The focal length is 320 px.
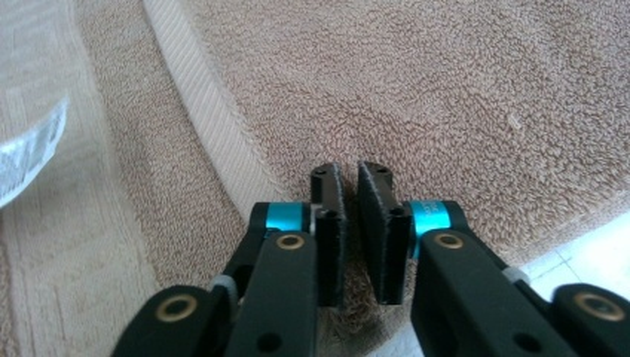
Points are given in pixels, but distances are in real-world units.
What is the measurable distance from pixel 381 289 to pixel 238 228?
46 millimetres

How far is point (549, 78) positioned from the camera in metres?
0.139

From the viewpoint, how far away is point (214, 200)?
4.28 inches

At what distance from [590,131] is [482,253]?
0.307 ft

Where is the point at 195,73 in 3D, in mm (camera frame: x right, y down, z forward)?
(-57, -50, 155)

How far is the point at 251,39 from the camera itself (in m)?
0.159

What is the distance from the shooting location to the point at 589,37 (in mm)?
144

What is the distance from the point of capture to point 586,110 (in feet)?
0.430

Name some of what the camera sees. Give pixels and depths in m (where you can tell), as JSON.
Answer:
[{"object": "mat", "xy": [587, 253], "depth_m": 0.097}, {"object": "band", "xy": [204, 103]}, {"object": "towel", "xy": [445, 89], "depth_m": 0.130}]

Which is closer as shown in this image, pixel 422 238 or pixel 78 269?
pixel 422 238

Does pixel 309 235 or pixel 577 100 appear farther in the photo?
pixel 577 100

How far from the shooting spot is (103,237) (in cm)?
10.8

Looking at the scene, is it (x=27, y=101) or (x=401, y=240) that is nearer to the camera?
(x=401, y=240)

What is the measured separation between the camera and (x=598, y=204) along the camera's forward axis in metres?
0.114

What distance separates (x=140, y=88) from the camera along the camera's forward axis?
158 mm

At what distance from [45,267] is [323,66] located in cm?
13.1

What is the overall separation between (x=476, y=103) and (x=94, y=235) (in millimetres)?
143

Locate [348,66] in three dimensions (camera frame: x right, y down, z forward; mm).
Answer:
(15, -51, 146)
